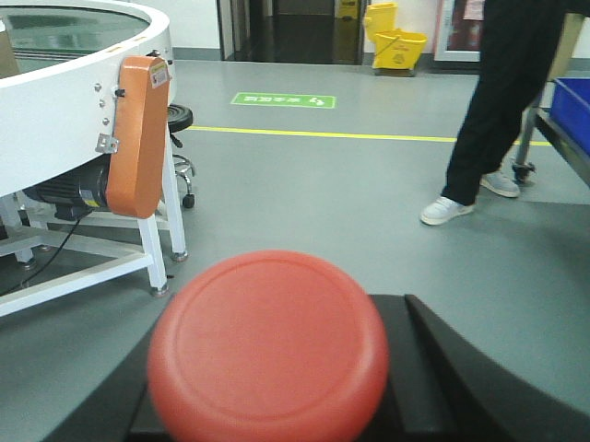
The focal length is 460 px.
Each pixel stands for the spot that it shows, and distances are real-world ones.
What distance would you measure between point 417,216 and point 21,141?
1.542m

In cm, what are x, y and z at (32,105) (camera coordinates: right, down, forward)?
(-56.6, -21.8, 100.1)

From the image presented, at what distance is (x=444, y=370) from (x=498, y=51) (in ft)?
6.281

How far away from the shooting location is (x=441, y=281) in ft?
5.444

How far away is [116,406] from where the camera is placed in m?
0.075

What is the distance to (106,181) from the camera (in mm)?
1220

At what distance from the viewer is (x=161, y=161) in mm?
1313

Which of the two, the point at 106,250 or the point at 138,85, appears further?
the point at 106,250

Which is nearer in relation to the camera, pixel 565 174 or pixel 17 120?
pixel 17 120

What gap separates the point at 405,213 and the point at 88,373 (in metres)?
1.386

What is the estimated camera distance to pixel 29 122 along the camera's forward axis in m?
1.009

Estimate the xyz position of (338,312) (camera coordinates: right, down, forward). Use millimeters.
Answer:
(8, 20, 84)

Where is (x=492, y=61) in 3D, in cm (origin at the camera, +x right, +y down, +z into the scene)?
(76.5, -55.5, 175.9)

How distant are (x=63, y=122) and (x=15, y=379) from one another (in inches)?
30.70

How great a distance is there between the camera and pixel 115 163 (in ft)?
3.926

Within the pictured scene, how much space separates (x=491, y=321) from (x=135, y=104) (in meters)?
1.271

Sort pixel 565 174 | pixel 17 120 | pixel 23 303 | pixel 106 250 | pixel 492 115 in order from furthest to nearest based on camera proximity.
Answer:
pixel 565 174 → pixel 492 115 → pixel 106 250 → pixel 23 303 → pixel 17 120

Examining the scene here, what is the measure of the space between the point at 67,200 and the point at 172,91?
1.441 feet

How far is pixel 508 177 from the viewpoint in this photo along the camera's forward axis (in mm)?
2279

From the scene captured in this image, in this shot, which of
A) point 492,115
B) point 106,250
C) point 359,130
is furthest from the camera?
point 359,130

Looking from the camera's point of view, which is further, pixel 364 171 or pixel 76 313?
pixel 364 171

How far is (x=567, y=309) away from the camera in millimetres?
1533

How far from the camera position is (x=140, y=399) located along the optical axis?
0.253ft
